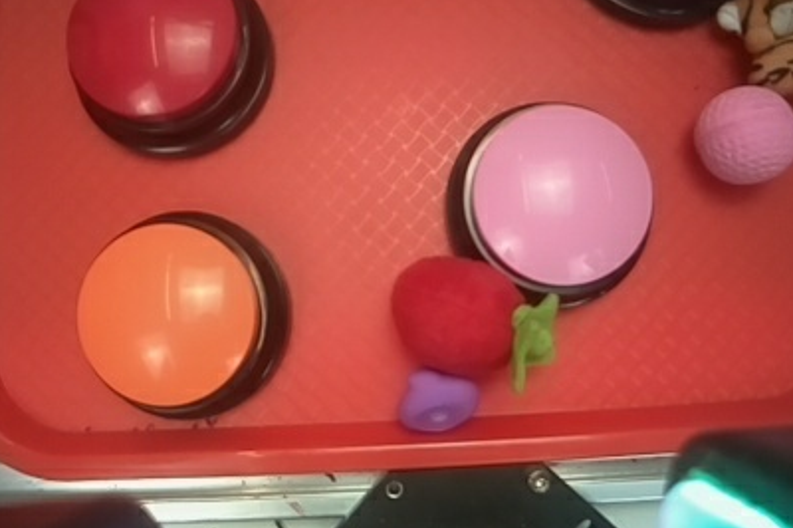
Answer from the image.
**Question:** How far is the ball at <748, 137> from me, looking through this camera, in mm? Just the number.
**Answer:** 263

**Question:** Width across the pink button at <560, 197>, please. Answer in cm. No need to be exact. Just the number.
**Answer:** 8

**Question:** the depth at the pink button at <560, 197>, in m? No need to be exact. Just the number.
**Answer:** 0.25

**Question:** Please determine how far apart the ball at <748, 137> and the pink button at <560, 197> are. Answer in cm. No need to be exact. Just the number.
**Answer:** 9

